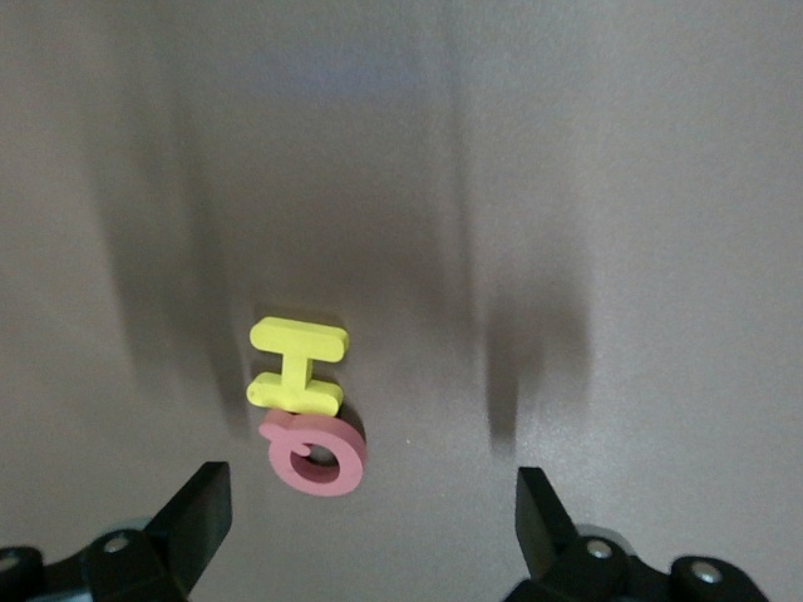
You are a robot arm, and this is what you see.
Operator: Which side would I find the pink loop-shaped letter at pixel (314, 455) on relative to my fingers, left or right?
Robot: left
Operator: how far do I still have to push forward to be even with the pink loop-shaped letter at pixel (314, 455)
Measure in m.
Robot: 0.006 metres
